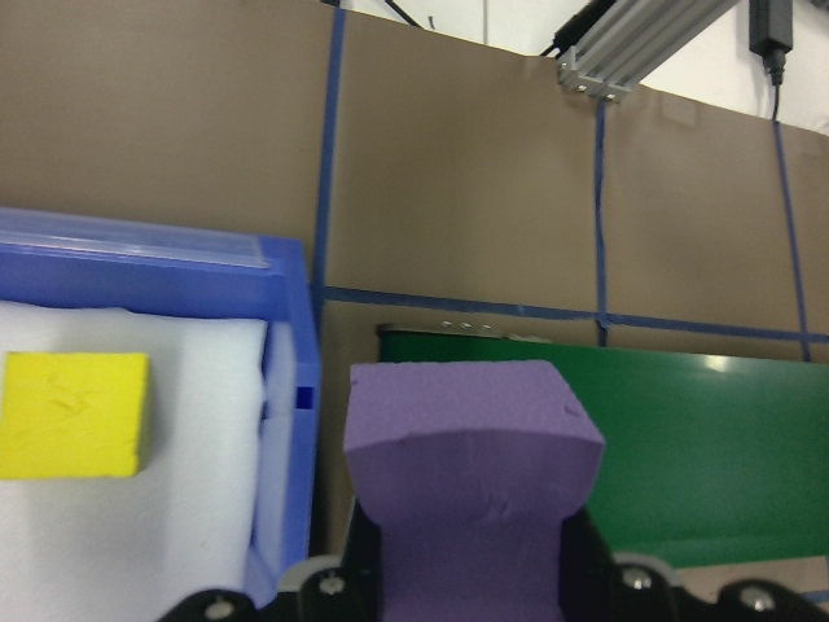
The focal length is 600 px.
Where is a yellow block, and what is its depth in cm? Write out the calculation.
Location: (73, 407)
Edge pixels: (74, 354), (74, 476)
Apparent size = 476 - 354 = 122 px
Real size ≈ 5.8 cm
Distance = focal length * real size / apparent size = 600 * 5.8 / 122 = 28.5 cm
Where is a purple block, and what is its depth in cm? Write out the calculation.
Location: (473, 456)
Edge pixels: (356, 491), (588, 491)
Apparent size = 588 - 356 = 232 px
Real size ≈ 5.3 cm
Distance = focal length * real size / apparent size = 600 * 5.3 / 232 = 13.7 cm
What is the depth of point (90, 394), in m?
0.290
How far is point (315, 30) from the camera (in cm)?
47.1
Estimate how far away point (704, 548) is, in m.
0.430
